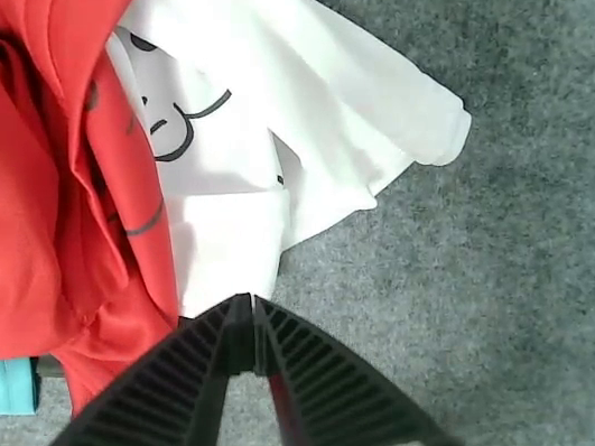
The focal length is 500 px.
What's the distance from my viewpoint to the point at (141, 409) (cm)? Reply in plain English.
About 8.9 centimetres.
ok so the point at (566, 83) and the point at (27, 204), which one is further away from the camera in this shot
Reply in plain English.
The point at (566, 83).
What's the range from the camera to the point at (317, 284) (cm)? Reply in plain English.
Looks like 24.3 centimetres.
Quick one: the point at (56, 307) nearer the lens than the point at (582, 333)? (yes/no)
yes
